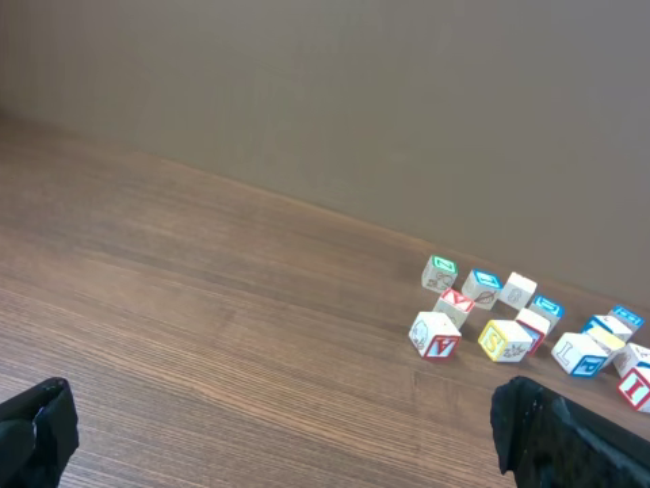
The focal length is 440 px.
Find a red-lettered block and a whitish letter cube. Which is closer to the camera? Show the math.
Red-lettered block: at (455, 304), depth ≈ 43.3 cm
Whitish letter cube: at (434, 334), depth ≈ 38.4 cm
Compare the depths: 38.4 < 43.3
Closer to the camera: whitish letter cube
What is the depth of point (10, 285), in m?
0.342
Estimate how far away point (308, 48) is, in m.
0.538
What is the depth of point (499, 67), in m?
0.509
